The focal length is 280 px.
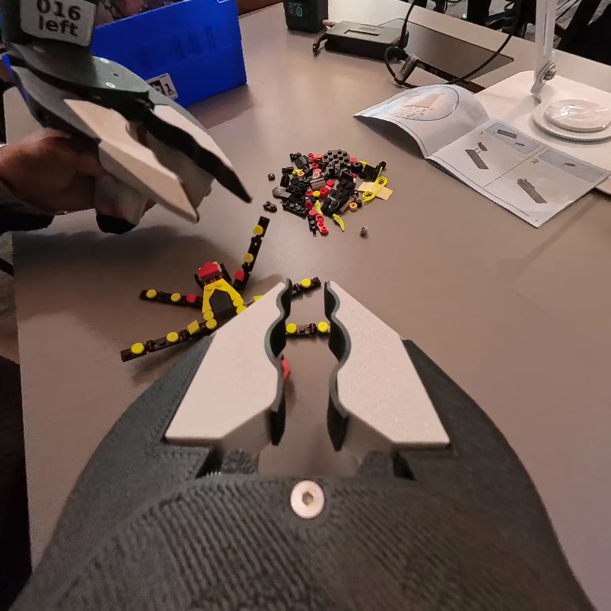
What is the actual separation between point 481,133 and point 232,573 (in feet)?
1.36

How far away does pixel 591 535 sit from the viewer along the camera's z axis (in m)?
0.14

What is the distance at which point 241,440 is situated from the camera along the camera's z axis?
6.5cm

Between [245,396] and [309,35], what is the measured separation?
0.69 meters

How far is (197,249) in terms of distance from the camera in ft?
0.90

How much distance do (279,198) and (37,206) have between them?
0.694ft

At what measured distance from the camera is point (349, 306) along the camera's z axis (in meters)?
0.11

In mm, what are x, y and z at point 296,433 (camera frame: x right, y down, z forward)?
(-6, 84, 182)

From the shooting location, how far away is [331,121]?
0.37 metres

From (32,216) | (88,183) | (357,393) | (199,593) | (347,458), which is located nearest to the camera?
(199,593)

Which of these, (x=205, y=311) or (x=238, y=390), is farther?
(x=205, y=311)

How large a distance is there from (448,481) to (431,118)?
0.38m

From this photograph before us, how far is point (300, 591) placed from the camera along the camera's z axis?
4.0 cm

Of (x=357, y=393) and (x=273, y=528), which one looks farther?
(x=357, y=393)

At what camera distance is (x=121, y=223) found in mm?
258

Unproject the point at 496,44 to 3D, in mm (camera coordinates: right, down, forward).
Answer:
(299, -409, 433)

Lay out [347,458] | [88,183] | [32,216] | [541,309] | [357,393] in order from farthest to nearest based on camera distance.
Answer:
[32,216] → [88,183] → [541,309] → [347,458] → [357,393]

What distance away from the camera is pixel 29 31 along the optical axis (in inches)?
7.17

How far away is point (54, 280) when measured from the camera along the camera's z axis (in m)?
0.27

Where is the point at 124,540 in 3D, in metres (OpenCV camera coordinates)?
(-0.029, 0.038, 0.045)

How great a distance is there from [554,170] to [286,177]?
0.895ft

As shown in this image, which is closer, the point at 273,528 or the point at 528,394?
the point at 273,528

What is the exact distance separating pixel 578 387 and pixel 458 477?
0.631 ft
